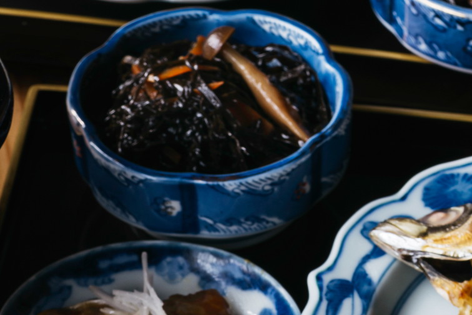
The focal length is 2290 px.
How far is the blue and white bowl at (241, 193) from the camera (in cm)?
99.4
